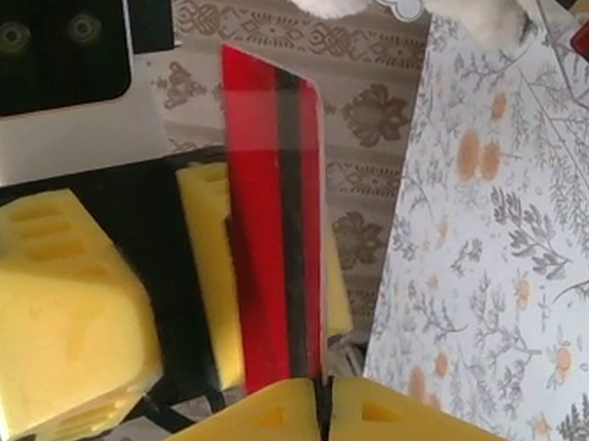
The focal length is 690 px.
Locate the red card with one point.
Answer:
[276,224]

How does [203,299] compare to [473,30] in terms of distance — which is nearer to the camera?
[203,299]

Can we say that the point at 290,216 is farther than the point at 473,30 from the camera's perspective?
No

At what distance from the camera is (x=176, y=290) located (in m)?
0.196

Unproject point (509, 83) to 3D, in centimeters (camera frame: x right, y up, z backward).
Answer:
(15.0, 9.6, -46.8)

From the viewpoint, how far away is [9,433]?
127mm

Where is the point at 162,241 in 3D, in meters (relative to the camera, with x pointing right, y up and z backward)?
(-0.037, -0.006, -0.194)

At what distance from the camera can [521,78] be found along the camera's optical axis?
0.451 metres

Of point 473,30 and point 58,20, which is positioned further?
point 473,30

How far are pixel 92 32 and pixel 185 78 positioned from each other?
1.679ft

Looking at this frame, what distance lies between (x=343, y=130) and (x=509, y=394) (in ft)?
1.194

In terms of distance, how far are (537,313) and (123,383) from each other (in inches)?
13.30

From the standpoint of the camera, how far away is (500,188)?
1.533 feet

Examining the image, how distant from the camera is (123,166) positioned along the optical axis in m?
0.190

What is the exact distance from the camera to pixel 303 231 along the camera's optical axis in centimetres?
8.9

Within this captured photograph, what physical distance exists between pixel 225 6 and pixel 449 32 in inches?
8.87

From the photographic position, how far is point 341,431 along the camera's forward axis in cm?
7.7

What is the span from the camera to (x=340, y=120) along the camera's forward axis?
2.361ft
